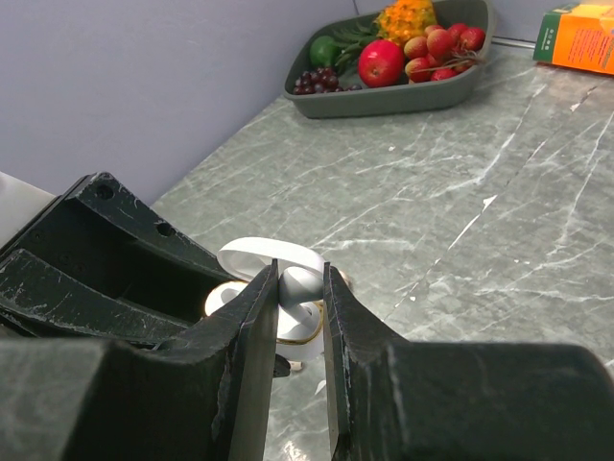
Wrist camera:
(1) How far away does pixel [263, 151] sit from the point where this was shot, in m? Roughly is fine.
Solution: 0.71 metres
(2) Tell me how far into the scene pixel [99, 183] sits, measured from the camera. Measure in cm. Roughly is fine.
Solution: 18 centimetres
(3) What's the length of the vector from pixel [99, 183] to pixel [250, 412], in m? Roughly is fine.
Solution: 0.14 metres
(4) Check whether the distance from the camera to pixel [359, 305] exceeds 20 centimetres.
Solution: No
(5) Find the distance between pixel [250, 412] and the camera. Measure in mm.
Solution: 91 millimetres
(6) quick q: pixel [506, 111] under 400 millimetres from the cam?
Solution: No
